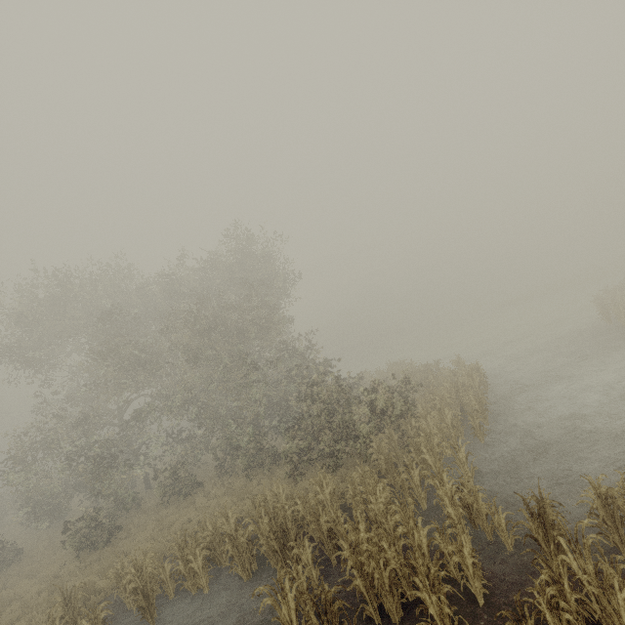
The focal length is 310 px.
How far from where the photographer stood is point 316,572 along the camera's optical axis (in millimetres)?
8938

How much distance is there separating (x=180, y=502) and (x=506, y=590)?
17.3 m

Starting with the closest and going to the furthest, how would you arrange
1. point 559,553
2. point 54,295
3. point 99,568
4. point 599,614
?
point 599,614
point 559,553
point 99,568
point 54,295

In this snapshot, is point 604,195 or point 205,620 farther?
point 604,195

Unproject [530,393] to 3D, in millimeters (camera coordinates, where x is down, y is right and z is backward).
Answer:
(4310, 11677, -16719)

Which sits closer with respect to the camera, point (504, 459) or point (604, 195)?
point (504, 459)

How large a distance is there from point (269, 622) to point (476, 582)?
5.50 meters

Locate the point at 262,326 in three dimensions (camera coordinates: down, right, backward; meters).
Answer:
(0.93, -3.30, -20.50)

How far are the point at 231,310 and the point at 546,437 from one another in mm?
17199

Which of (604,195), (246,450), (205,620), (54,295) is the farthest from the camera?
(604,195)

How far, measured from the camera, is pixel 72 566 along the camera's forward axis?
1463 cm

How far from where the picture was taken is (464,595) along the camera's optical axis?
709 centimetres

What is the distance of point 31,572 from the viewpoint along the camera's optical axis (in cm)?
1659

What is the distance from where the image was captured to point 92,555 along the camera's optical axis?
49.7 feet

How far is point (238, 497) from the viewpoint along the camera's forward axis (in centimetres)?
1580

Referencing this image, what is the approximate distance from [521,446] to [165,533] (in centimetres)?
1630

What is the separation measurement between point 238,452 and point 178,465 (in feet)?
12.3

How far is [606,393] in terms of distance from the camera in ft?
45.4

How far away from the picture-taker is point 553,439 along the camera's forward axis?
465 inches

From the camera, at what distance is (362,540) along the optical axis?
8.30 m

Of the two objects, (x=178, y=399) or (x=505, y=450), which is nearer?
(x=505, y=450)

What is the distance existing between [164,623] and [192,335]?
12.8 meters
